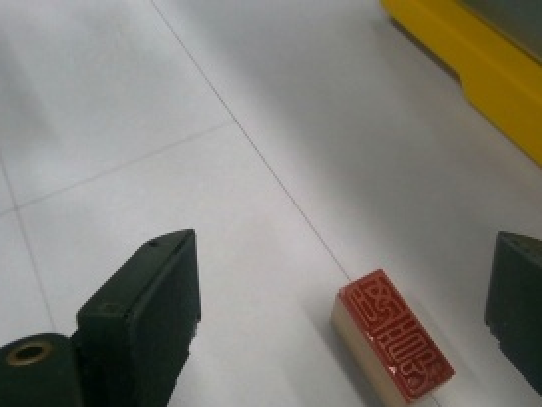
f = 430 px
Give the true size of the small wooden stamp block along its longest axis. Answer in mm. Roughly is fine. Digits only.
34
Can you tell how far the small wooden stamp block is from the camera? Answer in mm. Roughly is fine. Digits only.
115
